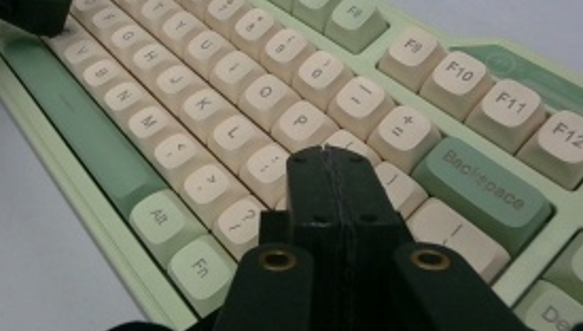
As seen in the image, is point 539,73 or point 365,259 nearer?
point 365,259

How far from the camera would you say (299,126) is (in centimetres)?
15.5

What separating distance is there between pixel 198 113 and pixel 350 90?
5.5 centimetres

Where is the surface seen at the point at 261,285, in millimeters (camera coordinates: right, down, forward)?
(-4, 17, 65)

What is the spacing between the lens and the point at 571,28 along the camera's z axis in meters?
0.204

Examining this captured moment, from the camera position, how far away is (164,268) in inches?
5.47

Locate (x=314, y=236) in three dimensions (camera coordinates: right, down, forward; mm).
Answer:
(4, 11, 74)

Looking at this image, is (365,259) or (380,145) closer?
(365,259)

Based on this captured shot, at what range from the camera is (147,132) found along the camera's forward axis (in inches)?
6.46

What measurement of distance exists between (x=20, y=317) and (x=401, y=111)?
151mm

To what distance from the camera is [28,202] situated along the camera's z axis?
19.0 centimetres

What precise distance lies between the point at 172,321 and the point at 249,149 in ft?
0.191

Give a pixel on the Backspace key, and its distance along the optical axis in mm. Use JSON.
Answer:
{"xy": [482, 187], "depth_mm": 130}

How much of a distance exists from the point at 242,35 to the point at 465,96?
0.285 feet

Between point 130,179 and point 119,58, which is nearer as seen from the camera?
point 130,179

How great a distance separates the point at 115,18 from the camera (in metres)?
0.202

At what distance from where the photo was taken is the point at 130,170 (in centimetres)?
15.8

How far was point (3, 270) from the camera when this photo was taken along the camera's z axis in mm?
174
